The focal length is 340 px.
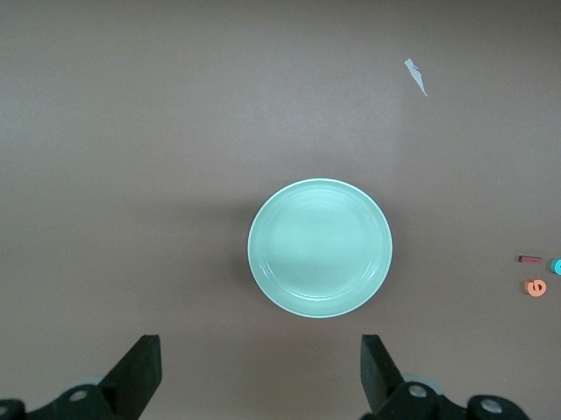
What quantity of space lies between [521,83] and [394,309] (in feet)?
1.158

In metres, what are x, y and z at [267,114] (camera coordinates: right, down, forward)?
(-0.021, -0.136, 0.461)

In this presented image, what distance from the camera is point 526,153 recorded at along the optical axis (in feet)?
1.509

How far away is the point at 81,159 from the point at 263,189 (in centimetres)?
26.0

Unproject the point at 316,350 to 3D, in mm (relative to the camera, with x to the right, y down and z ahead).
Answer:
(50, 207, 512)

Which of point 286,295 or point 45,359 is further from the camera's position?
point 45,359

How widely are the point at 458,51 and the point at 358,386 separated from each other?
49.9 centimetres

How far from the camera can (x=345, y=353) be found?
1.678 feet

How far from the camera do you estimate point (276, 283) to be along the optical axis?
48.8 centimetres

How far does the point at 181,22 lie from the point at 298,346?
0.485m

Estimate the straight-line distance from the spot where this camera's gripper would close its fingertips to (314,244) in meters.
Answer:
0.325

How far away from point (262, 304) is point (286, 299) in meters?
0.042

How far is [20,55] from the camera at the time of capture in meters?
0.456

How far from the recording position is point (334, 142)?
46.5 centimetres

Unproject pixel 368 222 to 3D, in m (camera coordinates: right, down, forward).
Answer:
(0.119, 0.012, 0.474)

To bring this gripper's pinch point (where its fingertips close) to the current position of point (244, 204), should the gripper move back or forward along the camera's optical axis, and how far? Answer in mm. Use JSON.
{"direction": "forward", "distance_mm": 317}

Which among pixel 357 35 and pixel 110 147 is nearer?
pixel 357 35

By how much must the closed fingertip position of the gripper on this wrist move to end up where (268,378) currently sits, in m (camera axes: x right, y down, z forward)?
(-0.012, 0.191, 0.356)

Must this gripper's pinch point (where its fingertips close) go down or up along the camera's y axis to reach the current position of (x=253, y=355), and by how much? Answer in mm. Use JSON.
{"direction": "down", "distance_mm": 154}

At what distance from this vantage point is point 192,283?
0.500 m

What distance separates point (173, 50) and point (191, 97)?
0.065 m

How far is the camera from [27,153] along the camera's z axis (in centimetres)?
47.7

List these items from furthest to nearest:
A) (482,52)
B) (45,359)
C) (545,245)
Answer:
(45,359) → (545,245) → (482,52)

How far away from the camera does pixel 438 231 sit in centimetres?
48.0

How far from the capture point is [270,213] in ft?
1.539

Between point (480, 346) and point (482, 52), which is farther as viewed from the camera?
point (480, 346)

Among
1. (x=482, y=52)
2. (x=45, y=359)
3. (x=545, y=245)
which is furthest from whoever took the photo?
(x=45, y=359)
